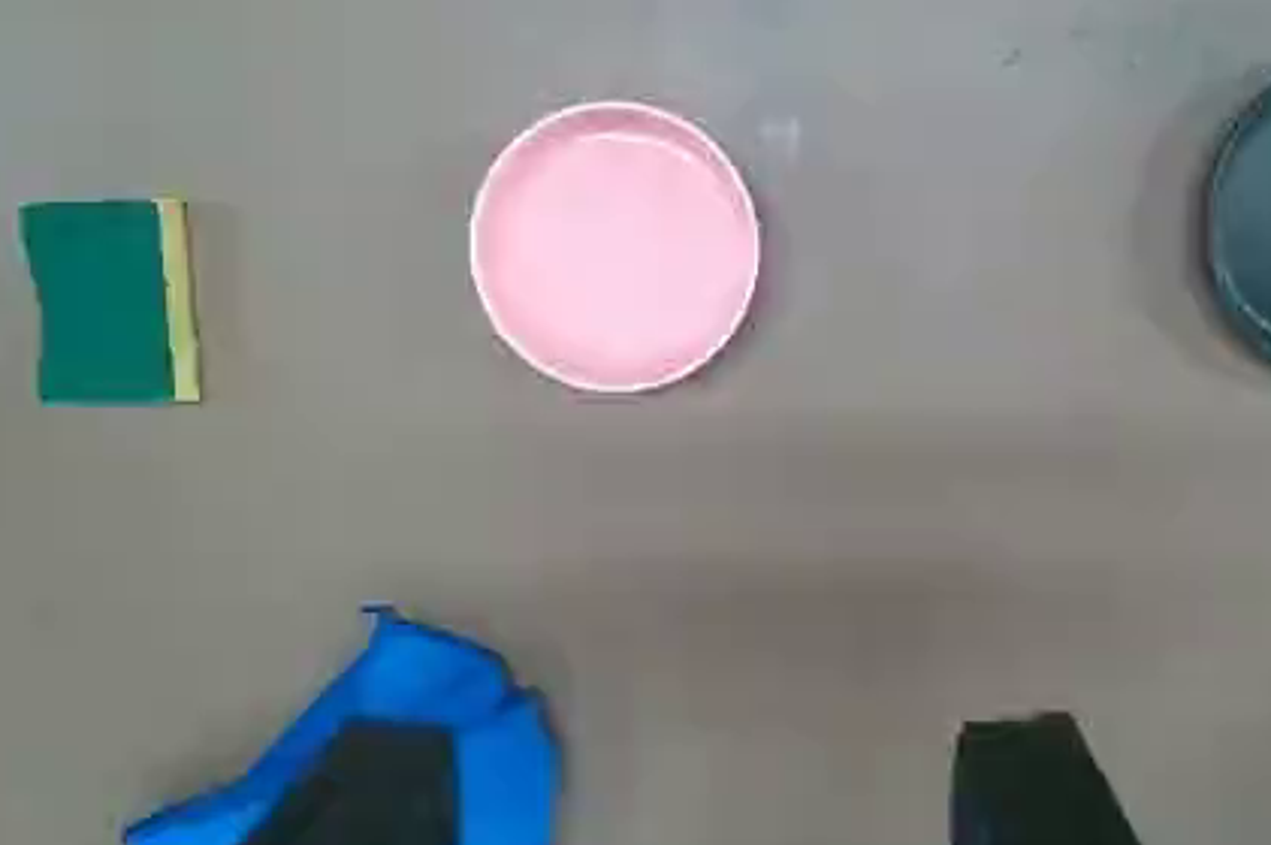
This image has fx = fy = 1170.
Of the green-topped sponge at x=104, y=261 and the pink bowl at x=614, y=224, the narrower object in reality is the green-topped sponge.
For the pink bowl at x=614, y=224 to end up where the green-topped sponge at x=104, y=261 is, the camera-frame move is 25.7 cm left, 1.7 cm down and 0.7 cm forward.
